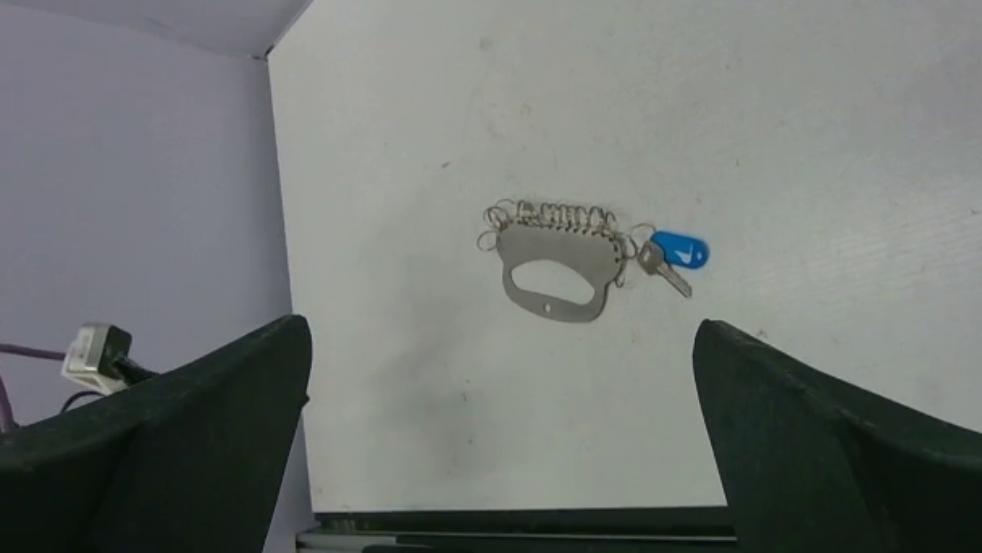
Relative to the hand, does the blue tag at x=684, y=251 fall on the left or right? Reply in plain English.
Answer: The blue tag at x=684, y=251 lies to the gripper's right.
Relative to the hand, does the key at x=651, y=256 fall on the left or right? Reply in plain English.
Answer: The key at x=651, y=256 lies to the gripper's right.
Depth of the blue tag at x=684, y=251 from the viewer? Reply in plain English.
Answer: The camera's distance to the blue tag at x=684, y=251 comes out to 0.460 m.
